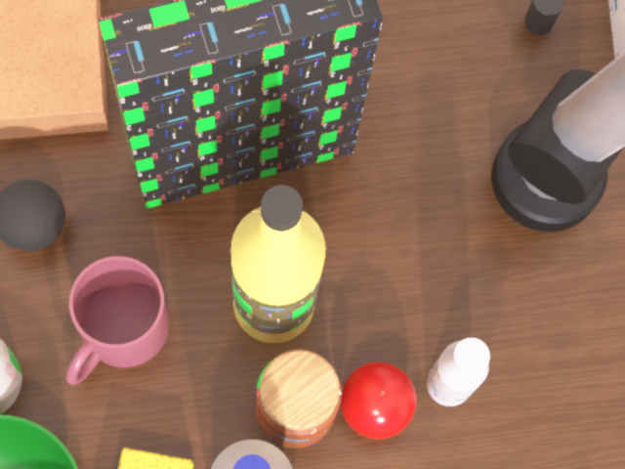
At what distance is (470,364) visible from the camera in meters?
1.113

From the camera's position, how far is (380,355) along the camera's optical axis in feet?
4.082

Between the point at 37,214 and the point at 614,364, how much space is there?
550mm

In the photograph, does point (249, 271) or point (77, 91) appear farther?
point (77, 91)

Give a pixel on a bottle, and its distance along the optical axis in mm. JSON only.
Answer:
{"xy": [276, 267], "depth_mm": 1038}

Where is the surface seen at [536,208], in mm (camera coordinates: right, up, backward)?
(210, 24, -1256)

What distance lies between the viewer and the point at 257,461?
3.328ft

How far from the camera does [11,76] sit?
4.106ft

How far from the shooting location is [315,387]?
3.683 ft

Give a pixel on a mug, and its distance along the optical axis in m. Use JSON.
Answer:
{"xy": [116, 316], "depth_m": 1.239}

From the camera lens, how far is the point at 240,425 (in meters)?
1.220

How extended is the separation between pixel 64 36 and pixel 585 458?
625 mm

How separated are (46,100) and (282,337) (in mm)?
312

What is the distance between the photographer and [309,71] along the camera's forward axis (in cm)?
107.2

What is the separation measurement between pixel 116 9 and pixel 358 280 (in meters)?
0.365

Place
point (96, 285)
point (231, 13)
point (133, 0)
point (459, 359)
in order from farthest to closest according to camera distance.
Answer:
1. point (133, 0)
2. point (96, 285)
3. point (459, 359)
4. point (231, 13)

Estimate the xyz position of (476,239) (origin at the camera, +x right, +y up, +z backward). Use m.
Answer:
(0.157, -0.005, -1.281)

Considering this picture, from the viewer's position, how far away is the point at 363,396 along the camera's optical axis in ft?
3.845

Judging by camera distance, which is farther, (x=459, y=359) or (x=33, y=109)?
(x=33, y=109)
